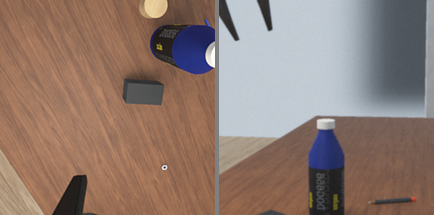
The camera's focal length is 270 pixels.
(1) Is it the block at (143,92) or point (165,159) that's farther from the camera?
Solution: Point (165,159) sits farther back.
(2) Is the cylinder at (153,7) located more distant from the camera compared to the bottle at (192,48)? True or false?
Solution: true
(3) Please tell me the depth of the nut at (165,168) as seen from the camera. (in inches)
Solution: Somewhere near 21 in.
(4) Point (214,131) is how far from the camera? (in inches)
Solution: About 21 in.
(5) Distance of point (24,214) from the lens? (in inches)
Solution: Close to 54 in.
